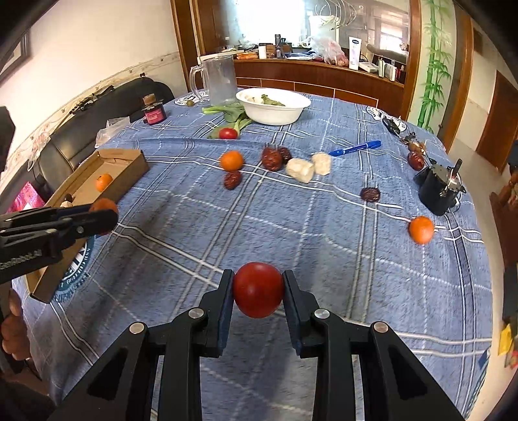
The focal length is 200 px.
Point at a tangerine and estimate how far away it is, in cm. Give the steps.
Position in the image: (230, 161)
Opposite edges: (220, 166), (242, 156)
Span in the image = sqrt((242 - 220)^2 + (166 - 156)^2) = 24 px
Real span ≈ 3.3 cm
Depth = focal length * real span / span in the image = 200 * 3.3 / 24 = 27.5 cm
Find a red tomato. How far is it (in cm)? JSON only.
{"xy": [258, 285], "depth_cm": 9.8}
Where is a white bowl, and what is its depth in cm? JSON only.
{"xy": [261, 113], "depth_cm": 33.3}
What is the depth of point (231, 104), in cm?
43.7
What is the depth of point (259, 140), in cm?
32.9
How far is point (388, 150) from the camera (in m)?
0.29
